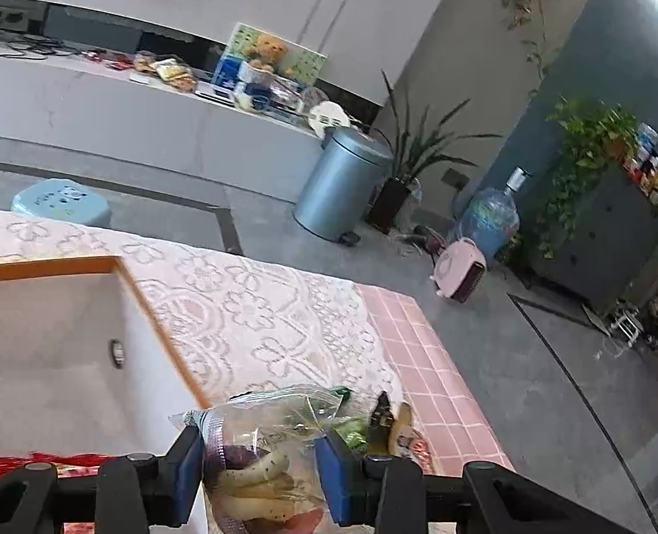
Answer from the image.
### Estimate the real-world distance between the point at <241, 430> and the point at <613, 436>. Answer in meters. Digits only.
2.21

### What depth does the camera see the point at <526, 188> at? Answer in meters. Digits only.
2.59

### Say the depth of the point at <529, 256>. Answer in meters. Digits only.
2.71

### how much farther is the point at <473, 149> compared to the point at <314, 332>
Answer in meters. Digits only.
1.82

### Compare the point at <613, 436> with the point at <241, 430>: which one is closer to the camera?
point at <241, 430>

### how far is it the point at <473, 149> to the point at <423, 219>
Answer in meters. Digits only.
0.48

